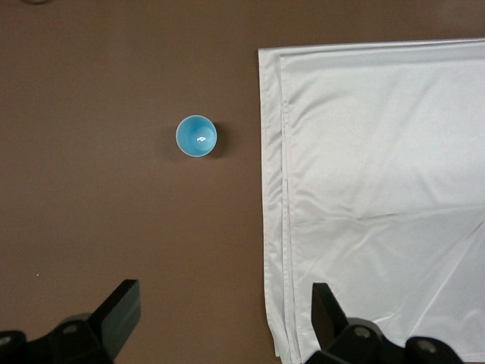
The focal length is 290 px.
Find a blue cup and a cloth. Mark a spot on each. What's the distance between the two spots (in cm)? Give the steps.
Blue cup: pixel (195, 136), depth ~ 60.7 cm
Cloth: pixel (373, 127), depth ~ 61.7 cm
Gap in the image plane ~ 37.2 cm
Depth gap = 61.7 - 60.7 = 1.0 cm
Total distance = sqrt(gap in the image plane**2 + depth gap**2) = sqrt(37.2**2 + 1.0**2) = 37.2 cm
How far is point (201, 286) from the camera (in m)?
0.652
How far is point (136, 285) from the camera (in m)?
0.145
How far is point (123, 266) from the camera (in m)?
0.650
